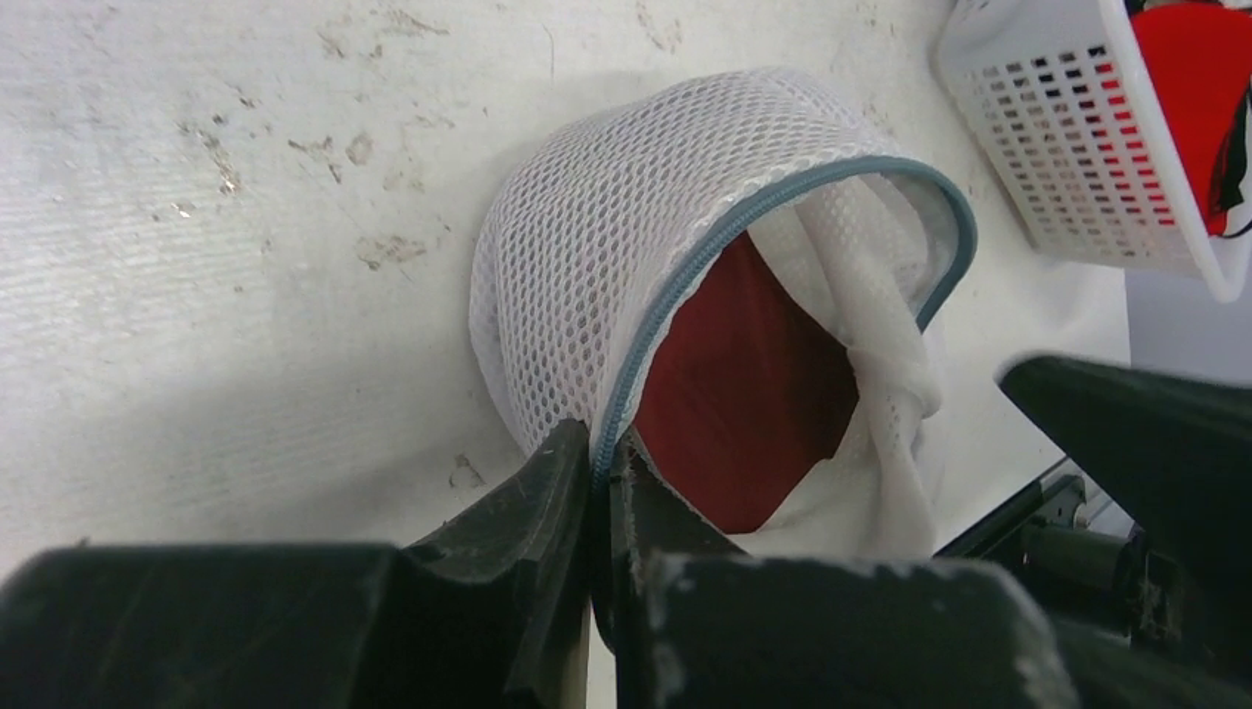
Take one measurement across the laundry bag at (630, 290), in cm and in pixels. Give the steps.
Real size ≈ 14.4 cm
Edge pixels: (472, 269), (921, 330)
Apparent size = √((921 - 472)² + (330 - 269)²) = 453 px
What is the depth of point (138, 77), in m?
0.168
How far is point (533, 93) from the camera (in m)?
0.235
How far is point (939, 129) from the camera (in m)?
0.392
